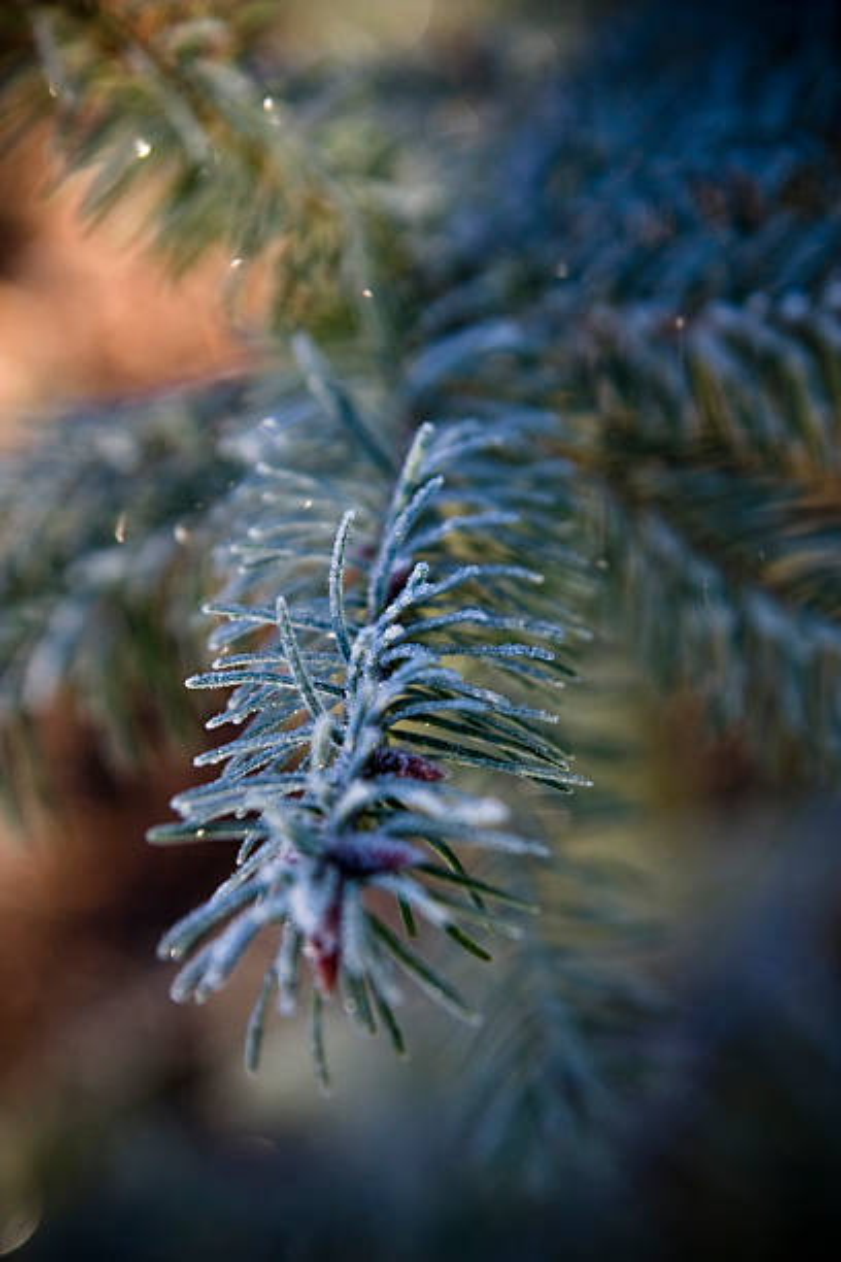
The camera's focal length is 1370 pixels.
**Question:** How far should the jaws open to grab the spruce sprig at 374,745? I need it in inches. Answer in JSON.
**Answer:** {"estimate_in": 1.7}

